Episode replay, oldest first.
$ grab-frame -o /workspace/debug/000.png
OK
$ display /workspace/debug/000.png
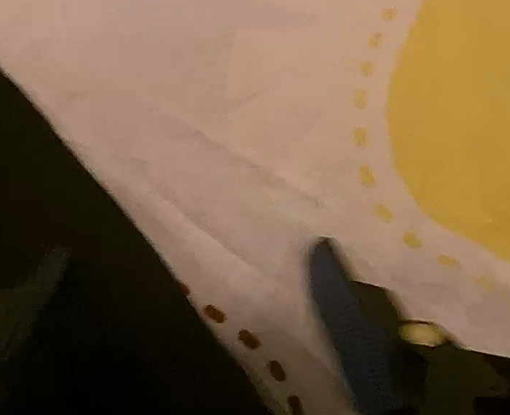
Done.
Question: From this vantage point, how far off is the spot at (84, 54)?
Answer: 16.5 centimeters

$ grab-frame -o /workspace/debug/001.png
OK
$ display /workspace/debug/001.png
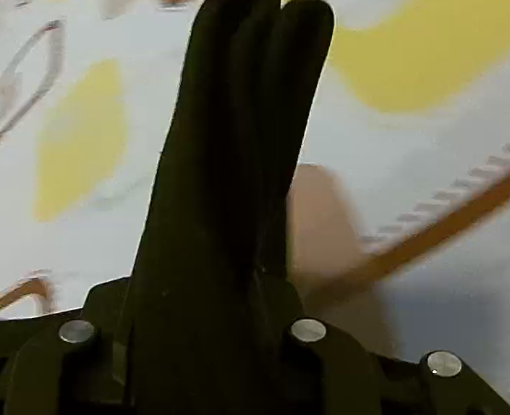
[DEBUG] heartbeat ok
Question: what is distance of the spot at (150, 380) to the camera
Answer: 7.2 centimeters

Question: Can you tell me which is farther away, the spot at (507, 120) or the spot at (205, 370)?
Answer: The spot at (507, 120)

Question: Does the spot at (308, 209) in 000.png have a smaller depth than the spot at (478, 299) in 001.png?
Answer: Yes

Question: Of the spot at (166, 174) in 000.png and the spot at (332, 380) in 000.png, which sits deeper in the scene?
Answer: The spot at (166, 174) in 000.png

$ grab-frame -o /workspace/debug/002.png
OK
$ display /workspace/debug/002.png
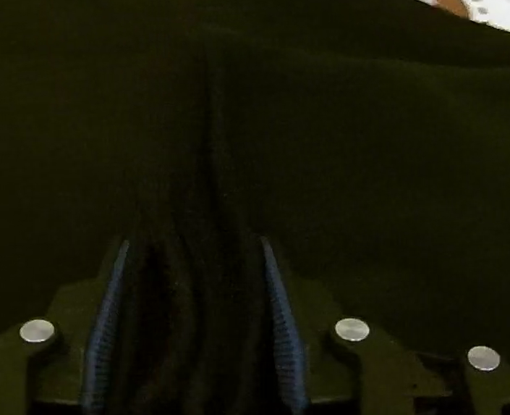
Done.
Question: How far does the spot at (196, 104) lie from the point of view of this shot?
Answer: 16.1 centimeters

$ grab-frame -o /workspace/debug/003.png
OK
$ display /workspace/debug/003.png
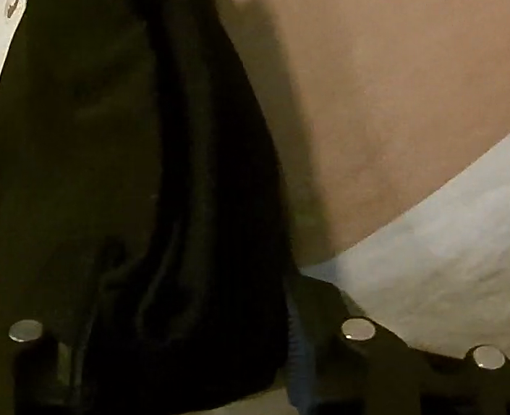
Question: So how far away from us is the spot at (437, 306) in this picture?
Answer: 9.1 centimeters

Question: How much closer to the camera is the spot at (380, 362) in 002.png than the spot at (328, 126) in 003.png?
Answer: 4.8 centimeters

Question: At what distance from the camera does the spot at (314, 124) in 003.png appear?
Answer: 12.4 centimeters

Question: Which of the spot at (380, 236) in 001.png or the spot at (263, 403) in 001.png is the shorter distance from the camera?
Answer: The spot at (263, 403) in 001.png

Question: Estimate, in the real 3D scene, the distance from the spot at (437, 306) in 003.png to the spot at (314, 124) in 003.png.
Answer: 6.1 centimeters

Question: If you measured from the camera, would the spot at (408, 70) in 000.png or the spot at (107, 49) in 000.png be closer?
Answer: The spot at (408, 70) in 000.png

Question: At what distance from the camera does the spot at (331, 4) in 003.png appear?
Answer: 12.4 centimeters

